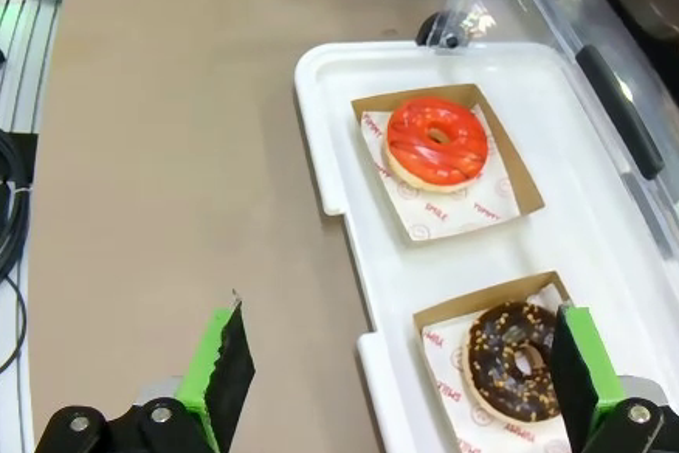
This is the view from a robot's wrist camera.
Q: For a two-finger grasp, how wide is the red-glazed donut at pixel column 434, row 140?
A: 8.9 centimetres
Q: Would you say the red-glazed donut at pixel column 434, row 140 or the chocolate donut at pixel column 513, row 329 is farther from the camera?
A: the red-glazed donut
